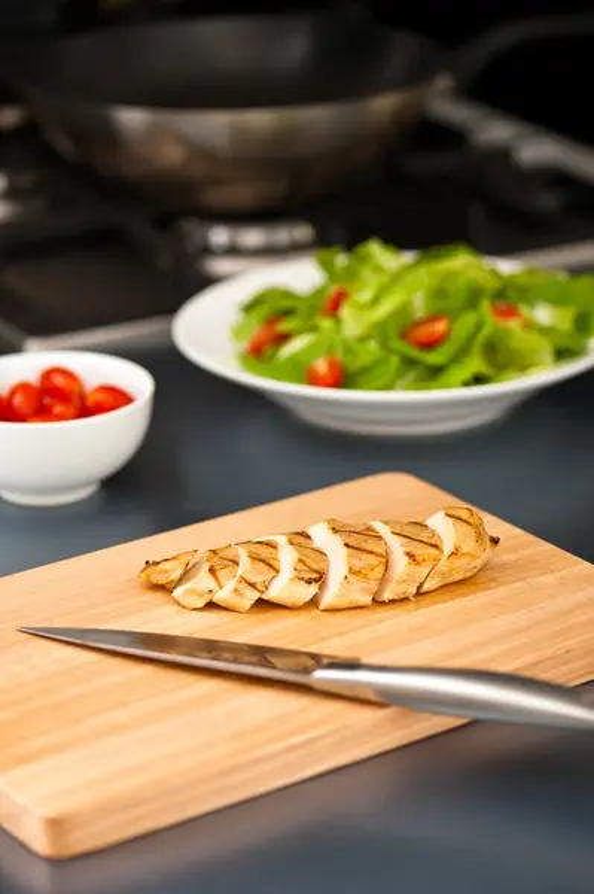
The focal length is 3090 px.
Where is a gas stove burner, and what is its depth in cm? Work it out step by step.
Position in the image: (243, 242)
Opposite edges: (182, 245), (316, 239)
Apparent size = sqrt((316 - 182)^2 + (245 - 239)^2) = 134 px
Real size: about 8.8 cm
Depth = focal length * real size / apparent size = 3090 * 8.8 / 134 = 202.9 cm
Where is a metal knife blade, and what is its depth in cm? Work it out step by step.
Position in the image: (195, 651)
Opposite edges: (20, 628), (356, 660)
Apparent size = sqrt((356 - 20)^2 + (660 - 628)^2) = 338 px
Real size: about 15.3 cm
Depth = focal length * real size / apparent size = 3090 * 15.3 / 338 = 139.9 cm
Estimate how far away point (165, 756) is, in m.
1.34
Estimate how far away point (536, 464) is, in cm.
169.2
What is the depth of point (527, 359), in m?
1.73
